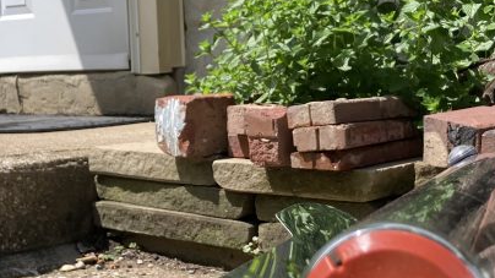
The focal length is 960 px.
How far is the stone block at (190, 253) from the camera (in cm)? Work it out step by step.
Endpoints: (116, 237), (249, 257)
True size ≈ 40.0 cm
Size in pixels = √((249 − 116)² + (257 − 237)²) = 134 px
Depth = focal length × true size / size in pixels = 960 × 40.0 / 134 = 286.6 cm
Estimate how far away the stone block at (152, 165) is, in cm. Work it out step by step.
Endpoints: (88, 156), (213, 170)
True size ≈ 37.8 cm
Size in pixels = √((213 − 88)² + (170 − 156)²) = 126 px
Depth = focal length × true size / size in pixels = 960 × 37.8 / 126 = 288.0 cm
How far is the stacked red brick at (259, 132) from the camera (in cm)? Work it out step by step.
Endpoints: (227, 136), (291, 136)
True size ≈ 16.4 cm
Size in pixels = 291 − 227 = 64 px
Depth = focal length × true size / size in pixels = 960 × 16.4 / 64 = 246.0 cm
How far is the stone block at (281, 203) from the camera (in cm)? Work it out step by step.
Endpoints: (254, 203), (387, 203)
True size ≈ 35.7 cm
Size in pixels = 387 − 254 = 133 px
Depth = focal length × true size / size in pixels = 960 × 35.7 / 133 = 257.7 cm
